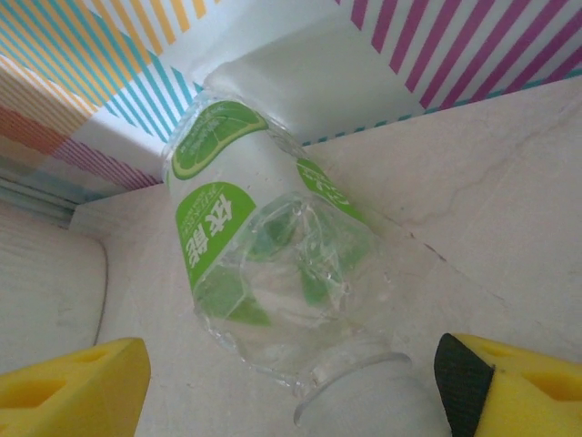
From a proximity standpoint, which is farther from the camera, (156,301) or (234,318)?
(156,301)

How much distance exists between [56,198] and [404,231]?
57.9 centimetres

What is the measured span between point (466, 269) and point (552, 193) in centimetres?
3.2

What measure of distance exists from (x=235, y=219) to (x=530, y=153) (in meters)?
0.092

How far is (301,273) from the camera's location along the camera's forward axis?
9.1cm

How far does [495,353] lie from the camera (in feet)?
0.256

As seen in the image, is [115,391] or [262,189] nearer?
[115,391]

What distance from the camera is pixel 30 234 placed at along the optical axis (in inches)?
12.30

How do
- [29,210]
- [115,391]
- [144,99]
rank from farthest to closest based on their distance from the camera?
[29,210] > [144,99] > [115,391]

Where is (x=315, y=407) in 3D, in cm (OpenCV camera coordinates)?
(0.6, 4.2, 8.0)

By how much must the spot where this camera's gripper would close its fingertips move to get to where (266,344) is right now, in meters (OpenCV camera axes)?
(-0.007, -0.001, 0.005)

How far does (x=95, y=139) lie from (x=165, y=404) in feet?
0.670

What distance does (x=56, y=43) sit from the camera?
17.2cm

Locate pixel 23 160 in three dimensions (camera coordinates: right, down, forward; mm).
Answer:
(-292, -65, 392)

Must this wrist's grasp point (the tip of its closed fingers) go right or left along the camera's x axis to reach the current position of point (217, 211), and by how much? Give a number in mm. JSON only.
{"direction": "left", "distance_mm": 24}

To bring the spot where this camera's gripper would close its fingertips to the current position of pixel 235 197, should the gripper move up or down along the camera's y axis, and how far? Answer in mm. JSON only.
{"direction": "up", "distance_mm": 42}

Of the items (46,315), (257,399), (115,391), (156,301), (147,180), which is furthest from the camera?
(147,180)

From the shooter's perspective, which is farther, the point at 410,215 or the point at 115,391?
the point at 410,215

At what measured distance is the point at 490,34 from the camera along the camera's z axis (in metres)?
0.111

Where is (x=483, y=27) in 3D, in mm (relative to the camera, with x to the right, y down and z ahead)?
(61, -59, 109)

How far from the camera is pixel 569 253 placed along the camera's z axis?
9.3 centimetres

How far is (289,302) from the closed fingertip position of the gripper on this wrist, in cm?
1.3

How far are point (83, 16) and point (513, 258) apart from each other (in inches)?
7.32

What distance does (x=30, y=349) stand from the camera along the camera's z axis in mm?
271

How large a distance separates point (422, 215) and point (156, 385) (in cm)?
18.4

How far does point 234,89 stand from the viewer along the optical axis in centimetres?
17.2

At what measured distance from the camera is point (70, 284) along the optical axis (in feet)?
1.005
